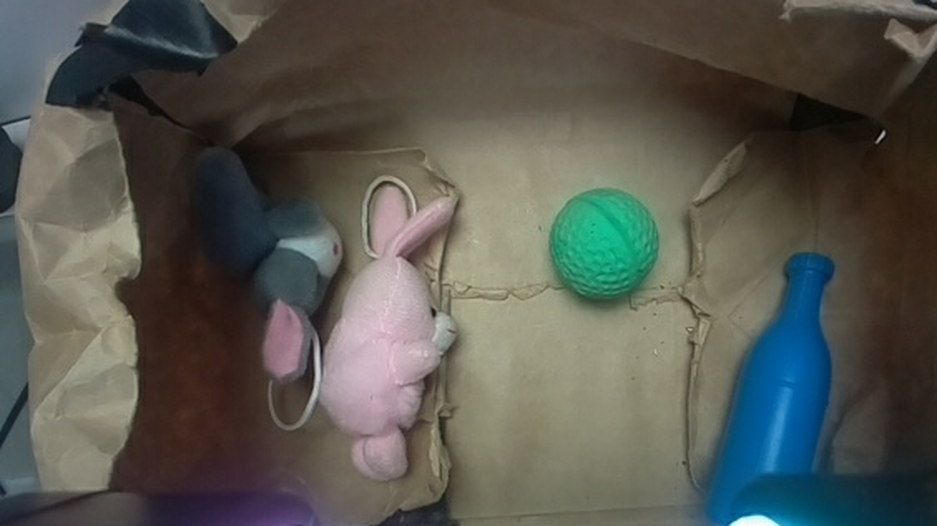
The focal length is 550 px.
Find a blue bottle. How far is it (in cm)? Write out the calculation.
Position in the image: (784, 380)
Endpoints: (740, 381), (826, 405)
Size in pixels = sqrt((826 - 740)^2 + (405 - 381)^2) = 89 px
True size ≈ 3.2 cm
Distance = focal length * true size / size in pixels = 550 * 3.2 / 89 = 19.8 cm
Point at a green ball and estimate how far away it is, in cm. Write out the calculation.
Position in the image: (603, 234)
Endpoints: (565, 205), (641, 281)
Size in pixels = sqrt((641 - 565)^2 + (281 - 205)^2) = 107 px
True size ≈ 4.0 cm
Distance = focal length * true size / size in pixels = 550 * 4.0 / 107 = 20.6 cm
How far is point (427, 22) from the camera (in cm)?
18.1
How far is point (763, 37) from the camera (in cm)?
15.4
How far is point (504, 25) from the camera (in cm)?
19.4
